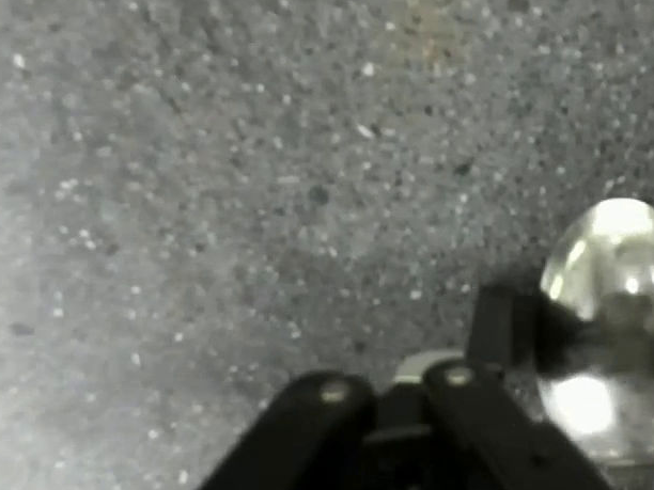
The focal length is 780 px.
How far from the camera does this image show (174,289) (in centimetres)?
18.2

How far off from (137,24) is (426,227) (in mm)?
70

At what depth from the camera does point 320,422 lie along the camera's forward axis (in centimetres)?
11.2

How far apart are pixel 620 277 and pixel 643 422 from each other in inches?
1.22

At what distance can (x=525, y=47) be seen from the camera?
0.479 feet

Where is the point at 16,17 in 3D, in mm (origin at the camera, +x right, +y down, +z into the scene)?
(-61, -46, 172)

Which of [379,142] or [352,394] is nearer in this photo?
[352,394]

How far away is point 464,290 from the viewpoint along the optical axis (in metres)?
0.164

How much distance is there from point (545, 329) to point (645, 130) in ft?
0.145

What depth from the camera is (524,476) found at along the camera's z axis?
0.298 ft

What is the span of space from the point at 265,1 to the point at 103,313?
0.261 feet

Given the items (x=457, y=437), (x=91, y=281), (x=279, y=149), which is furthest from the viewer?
(x=91, y=281)

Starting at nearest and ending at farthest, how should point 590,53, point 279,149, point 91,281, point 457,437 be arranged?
point 457,437
point 590,53
point 279,149
point 91,281

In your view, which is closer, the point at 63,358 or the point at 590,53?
the point at 590,53

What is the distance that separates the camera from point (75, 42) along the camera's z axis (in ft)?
0.558

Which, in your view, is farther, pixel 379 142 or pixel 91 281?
pixel 91 281

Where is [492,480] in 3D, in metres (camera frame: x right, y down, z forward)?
(0.020, 0.029, 0.095)

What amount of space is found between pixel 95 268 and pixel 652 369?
0.122m

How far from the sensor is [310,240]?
0.170m

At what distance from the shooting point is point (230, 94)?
0.541ft

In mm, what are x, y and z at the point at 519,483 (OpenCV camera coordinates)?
(23, 28, 90)

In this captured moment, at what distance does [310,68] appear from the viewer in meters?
0.159

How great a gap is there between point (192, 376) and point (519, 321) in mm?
80
